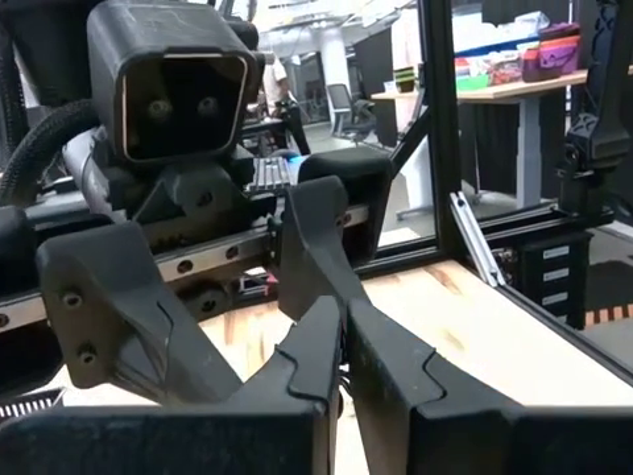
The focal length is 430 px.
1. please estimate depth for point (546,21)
Looks like 90 in.
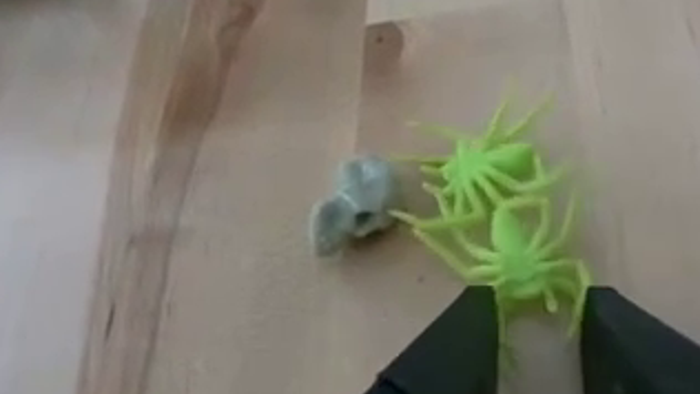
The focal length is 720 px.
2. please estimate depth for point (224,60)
Looks like 7 in.
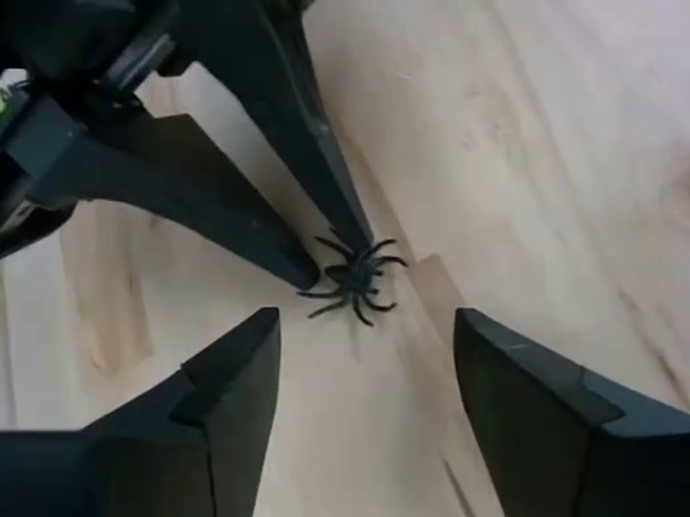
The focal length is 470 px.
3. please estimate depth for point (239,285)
Looks like 6 in.
